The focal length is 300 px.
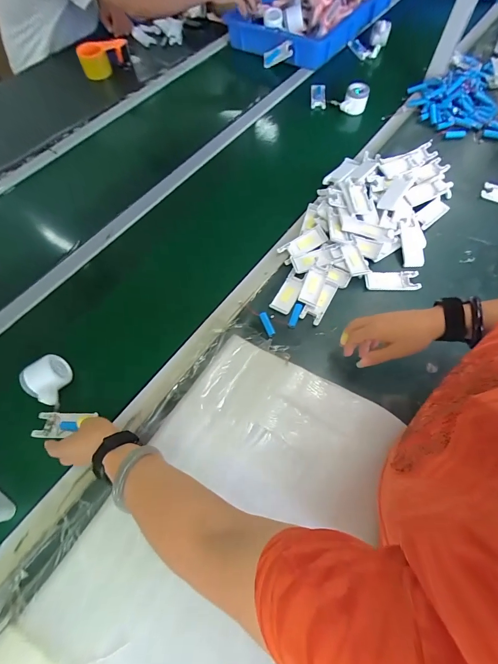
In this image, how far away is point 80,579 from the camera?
1.370 ft

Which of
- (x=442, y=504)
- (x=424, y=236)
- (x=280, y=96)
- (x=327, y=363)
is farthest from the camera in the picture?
(x=280, y=96)

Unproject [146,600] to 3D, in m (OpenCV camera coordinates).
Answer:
(-0.140, 0.364, 0.410)

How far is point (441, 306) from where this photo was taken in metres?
0.411

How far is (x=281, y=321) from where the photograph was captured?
0.575m

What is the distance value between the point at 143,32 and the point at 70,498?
143.1 centimetres

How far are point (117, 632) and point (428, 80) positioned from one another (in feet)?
4.491

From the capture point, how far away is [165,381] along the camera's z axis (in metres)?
0.538

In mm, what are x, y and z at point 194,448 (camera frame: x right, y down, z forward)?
(-85, 182, 471)

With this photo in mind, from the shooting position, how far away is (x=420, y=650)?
0.109 meters

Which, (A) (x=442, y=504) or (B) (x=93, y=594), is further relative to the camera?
(B) (x=93, y=594)

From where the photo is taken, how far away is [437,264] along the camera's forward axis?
0.623 metres

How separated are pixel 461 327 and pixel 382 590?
1.167 ft

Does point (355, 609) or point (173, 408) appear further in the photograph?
point (173, 408)

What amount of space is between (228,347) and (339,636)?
0.438 m

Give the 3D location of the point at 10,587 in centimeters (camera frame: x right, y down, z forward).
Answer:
(-33.1, 35.4, 41.8)

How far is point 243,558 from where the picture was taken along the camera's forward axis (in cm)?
23.4

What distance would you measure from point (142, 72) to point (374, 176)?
85.7 cm

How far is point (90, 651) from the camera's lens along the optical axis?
0.384 metres

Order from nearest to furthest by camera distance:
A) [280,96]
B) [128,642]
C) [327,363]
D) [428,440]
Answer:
[428,440] < [128,642] < [327,363] < [280,96]

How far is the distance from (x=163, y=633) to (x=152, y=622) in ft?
0.063

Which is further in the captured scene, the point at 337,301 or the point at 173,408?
the point at 337,301

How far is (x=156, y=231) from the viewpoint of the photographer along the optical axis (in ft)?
2.738
